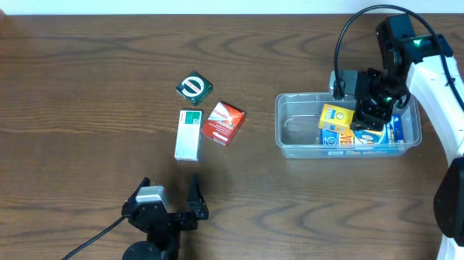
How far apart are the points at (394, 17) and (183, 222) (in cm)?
50.8
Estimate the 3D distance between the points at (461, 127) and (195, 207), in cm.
45.2
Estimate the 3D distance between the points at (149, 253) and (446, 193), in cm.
42.9
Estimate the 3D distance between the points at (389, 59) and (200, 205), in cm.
40.1
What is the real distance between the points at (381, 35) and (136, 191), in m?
0.522
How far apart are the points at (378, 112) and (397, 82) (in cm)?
9.0
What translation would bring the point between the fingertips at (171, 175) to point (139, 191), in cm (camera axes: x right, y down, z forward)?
-5.0, 2.7, -3.5
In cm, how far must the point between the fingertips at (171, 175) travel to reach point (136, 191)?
7.0
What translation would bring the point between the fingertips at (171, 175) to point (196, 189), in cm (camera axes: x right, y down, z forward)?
5.6, 2.3, -4.4
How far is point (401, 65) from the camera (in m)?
0.616
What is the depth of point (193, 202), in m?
0.697
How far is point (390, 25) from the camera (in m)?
0.679
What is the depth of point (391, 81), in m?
0.693
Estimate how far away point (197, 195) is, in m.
0.709
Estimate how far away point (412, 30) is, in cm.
67.4
